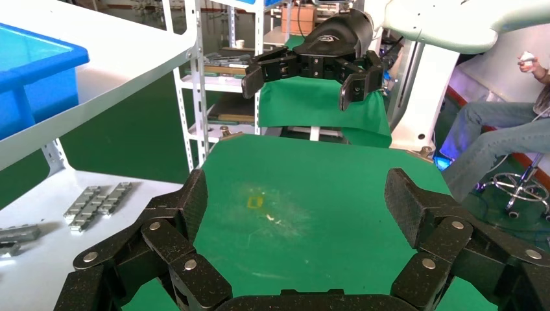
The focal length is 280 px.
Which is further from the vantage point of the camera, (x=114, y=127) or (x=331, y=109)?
(x=114, y=127)

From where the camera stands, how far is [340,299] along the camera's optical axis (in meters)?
0.071

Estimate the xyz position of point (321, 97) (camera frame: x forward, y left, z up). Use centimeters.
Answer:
(131.9, -21.3, 28.8)

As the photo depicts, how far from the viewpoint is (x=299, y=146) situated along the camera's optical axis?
2.497ft

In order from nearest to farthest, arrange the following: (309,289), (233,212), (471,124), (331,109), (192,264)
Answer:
(192,264) → (309,289) → (233,212) → (331,109) → (471,124)

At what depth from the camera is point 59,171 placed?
0.797 metres

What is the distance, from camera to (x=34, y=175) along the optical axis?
183.8cm

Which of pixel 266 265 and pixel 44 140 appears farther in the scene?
pixel 266 265

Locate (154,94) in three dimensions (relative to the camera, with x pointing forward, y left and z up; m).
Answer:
(3.050, 1.320, 0.703)

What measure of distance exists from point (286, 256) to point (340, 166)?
30.6 centimetres

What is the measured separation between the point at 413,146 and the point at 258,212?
167.9 cm

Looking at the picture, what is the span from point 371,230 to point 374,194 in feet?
0.371

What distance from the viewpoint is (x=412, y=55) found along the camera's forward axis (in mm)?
1657

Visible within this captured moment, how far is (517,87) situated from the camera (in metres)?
2.486

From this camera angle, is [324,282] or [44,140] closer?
[44,140]

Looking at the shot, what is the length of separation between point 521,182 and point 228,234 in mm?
2267

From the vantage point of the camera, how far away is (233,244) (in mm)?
481

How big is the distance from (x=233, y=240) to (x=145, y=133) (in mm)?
2145

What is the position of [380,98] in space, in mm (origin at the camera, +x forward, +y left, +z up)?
(1254, -466, 269)

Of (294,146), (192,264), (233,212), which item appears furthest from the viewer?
(294,146)

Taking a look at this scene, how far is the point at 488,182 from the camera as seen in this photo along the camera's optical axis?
2.095 m

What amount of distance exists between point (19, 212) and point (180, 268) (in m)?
0.816

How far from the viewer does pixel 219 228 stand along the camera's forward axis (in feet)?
1.669
